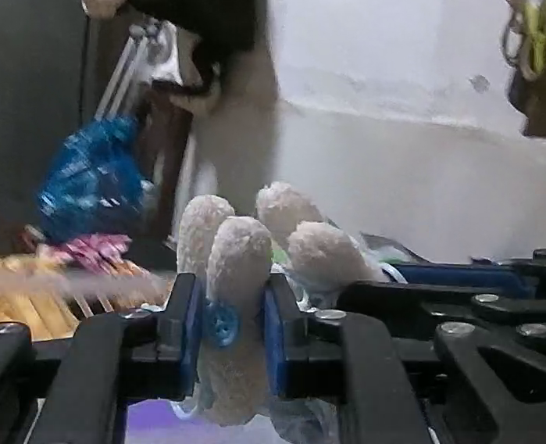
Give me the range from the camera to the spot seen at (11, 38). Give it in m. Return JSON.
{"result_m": 2.36}
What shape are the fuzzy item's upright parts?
Long and rounded at the tips.
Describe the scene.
Dark gripper jaws in the foreground are closed around a soft, fuzzy item with several rounded parts sticking up. Behind it are a pale wall, a shiny blue bag-like bundle and some colourful clutter. The background is blurry, with a dark area on the left.
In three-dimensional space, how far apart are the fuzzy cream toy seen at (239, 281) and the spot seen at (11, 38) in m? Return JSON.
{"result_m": 2.64}
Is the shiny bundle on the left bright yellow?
No, it's blue.
